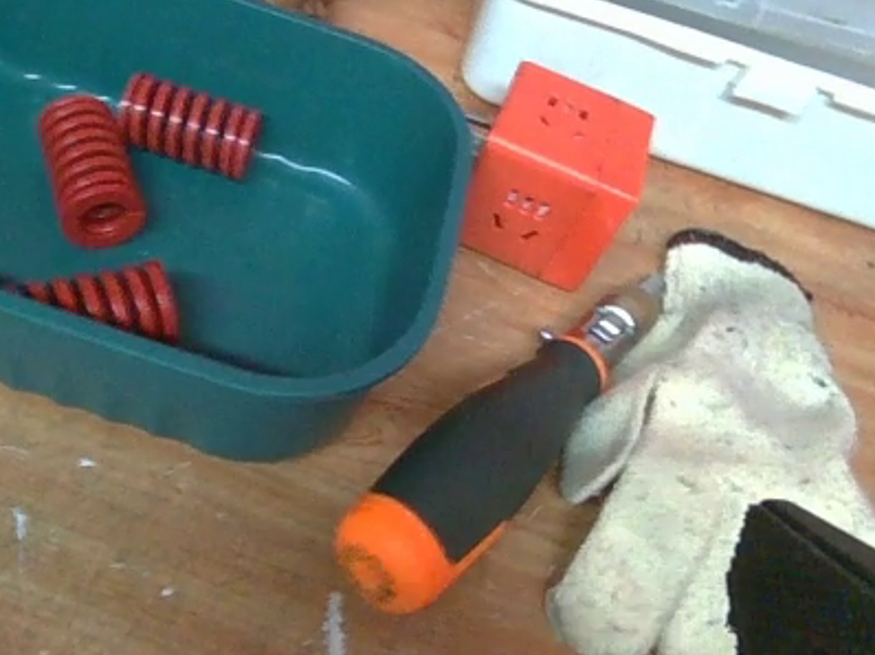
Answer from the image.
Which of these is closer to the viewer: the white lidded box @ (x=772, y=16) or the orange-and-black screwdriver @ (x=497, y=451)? the orange-and-black screwdriver
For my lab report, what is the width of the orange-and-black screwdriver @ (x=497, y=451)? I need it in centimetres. 3.4 cm
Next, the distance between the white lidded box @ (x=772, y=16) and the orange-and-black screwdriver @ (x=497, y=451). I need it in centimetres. 23.2 cm
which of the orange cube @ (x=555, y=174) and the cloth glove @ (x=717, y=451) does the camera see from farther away the orange cube
